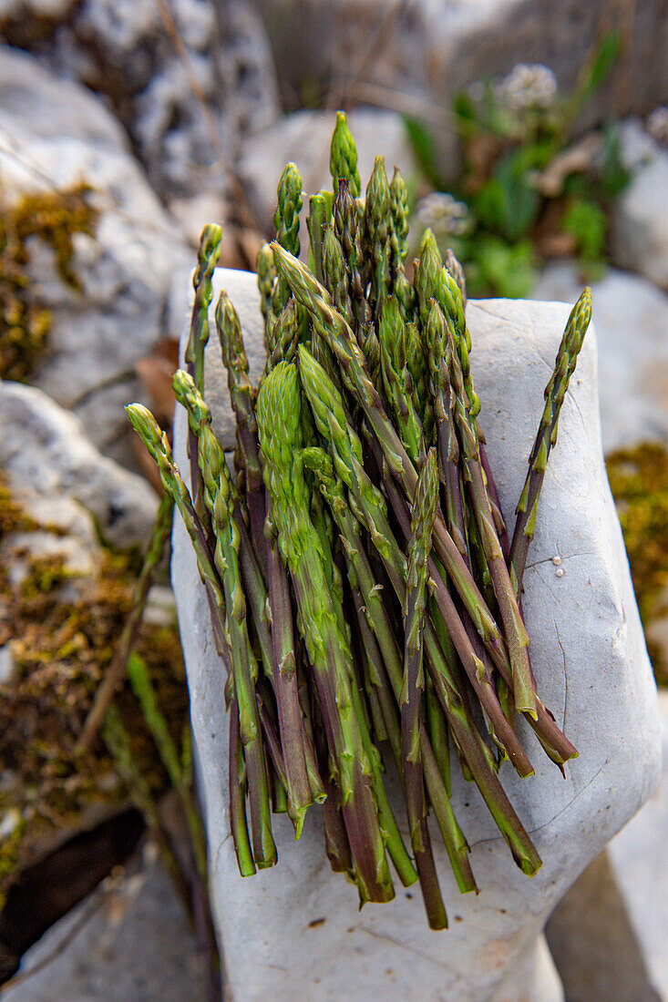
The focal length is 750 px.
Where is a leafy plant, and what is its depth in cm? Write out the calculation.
Position in the image: (527, 176)
Edges: (490, 291), (607, 35)
Span in pixels = √((607 - 490)² + (291 - 35)²) = 281 px
Real span ≈ 13.8 cm
Depth = focal length · real span / span in pixels = 750 · 13.8 / 281 = 36.8 cm
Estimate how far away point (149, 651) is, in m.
0.24
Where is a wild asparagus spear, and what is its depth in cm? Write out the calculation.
Position in the image: (321, 627)
Edges: (269, 373), (377, 899)
Span in pixels = √((377 - 269)² + (899 - 373)²) = 537 px
Real span ≈ 12.4 cm
Depth = focal length · real span / span in pixels = 750 · 12.4 / 537 = 17.3 cm
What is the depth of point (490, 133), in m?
0.37
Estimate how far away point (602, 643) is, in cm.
18.4
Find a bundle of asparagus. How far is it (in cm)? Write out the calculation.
Position in the image: (362, 540)
Edges: (338, 119), (392, 894)
Span in pixels = √((392 - 338)² + (894 - 119)²) = 777 px
Real span ≈ 18.5 cm
Depth = focal length · real span / span in pixels = 750 · 18.5 / 777 = 17.9 cm
